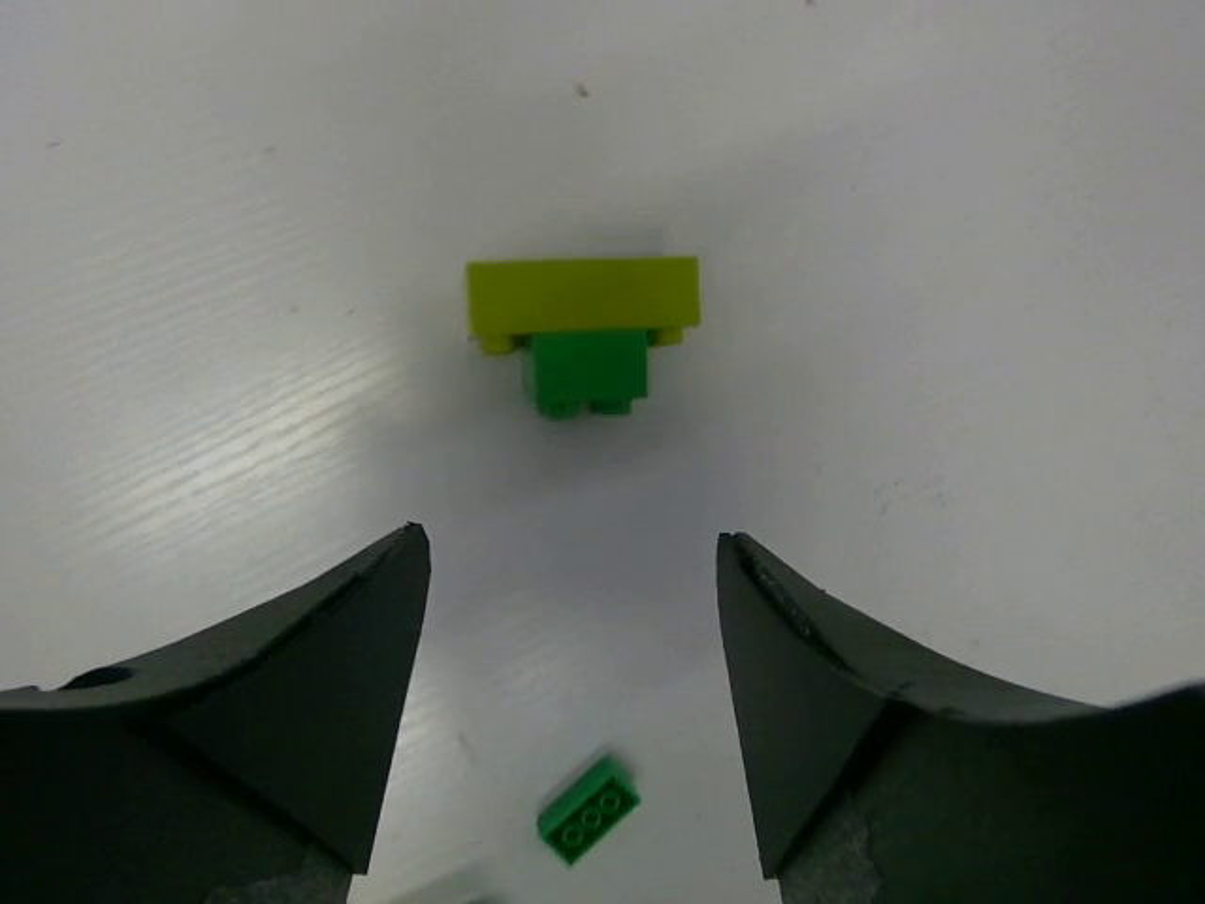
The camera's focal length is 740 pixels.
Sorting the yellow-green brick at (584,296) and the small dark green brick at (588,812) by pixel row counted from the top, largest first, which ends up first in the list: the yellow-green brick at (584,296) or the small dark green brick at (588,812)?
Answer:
The small dark green brick.
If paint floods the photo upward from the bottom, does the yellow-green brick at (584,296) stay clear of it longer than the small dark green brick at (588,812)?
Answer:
Yes.
